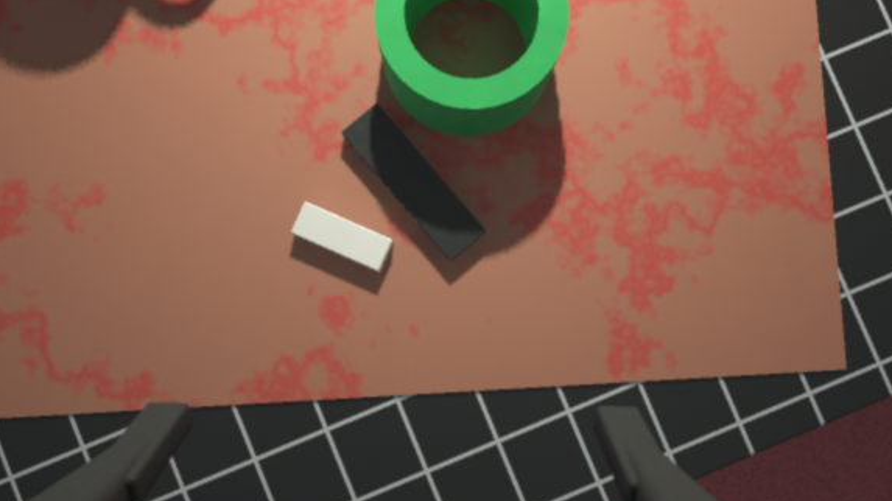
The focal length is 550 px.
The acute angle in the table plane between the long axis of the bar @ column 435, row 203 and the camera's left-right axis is 50°.
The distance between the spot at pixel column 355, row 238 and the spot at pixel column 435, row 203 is 2.1 inches.
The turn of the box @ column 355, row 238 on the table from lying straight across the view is 24°.
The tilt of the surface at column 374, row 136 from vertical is 90°.
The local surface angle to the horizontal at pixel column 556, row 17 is 0°.
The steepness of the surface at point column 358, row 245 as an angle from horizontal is 0°.
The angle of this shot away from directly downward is 7°.
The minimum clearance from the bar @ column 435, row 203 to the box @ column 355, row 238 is 0.8 inches.
